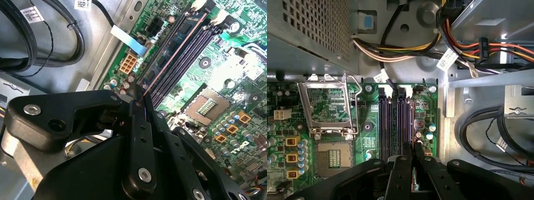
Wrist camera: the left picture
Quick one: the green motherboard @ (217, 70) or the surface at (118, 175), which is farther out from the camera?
The green motherboard @ (217, 70)
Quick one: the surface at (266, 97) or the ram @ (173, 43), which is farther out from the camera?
The surface at (266, 97)
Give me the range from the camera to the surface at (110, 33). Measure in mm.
169 mm
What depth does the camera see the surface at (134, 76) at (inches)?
6.6 in
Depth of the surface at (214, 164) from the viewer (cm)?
9.4 cm
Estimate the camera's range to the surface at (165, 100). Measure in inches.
7.4 in
